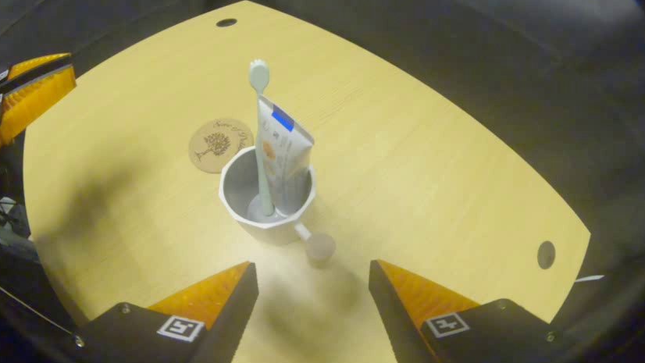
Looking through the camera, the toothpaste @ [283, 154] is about 15 centimetres away.
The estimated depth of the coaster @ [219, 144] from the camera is 32 centimetres.
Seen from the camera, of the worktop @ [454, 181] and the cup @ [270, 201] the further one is the worktop.
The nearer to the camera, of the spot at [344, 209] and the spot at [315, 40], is the spot at [344, 209].
